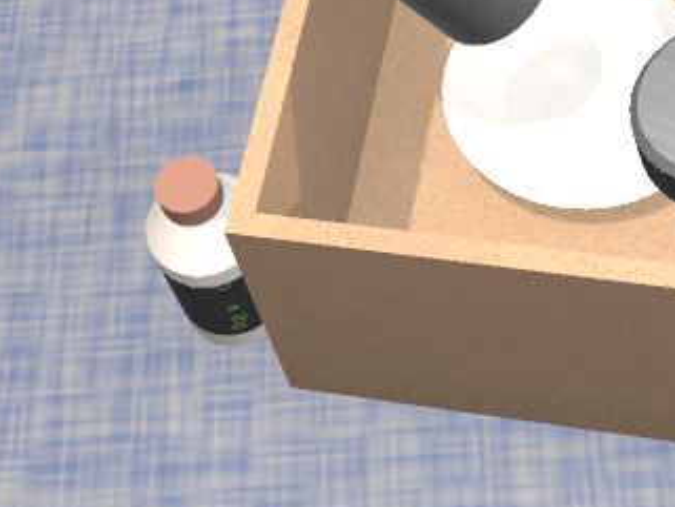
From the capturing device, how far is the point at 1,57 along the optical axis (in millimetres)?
803

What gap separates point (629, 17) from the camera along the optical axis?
0.74 meters

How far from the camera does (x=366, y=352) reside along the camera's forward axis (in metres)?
0.61

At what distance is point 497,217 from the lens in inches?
27.79

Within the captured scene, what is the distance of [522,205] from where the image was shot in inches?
27.86

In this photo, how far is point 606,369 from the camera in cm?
57.4

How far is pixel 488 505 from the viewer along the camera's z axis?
2.082 ft
